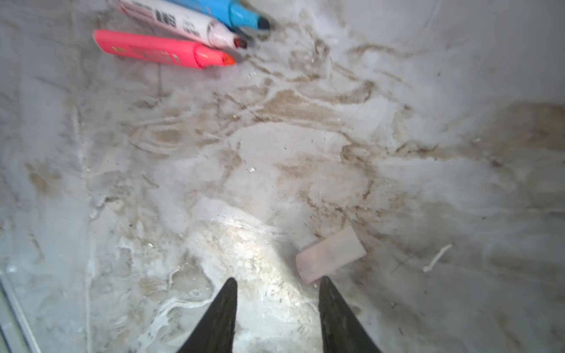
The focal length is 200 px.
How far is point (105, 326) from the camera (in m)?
0.164
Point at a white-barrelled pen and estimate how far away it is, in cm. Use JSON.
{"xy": [183, 23], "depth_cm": 12.8}
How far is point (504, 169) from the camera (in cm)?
9.4
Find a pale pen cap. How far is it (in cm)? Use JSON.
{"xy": [330, 255], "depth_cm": 11.5}
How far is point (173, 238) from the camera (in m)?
0.146
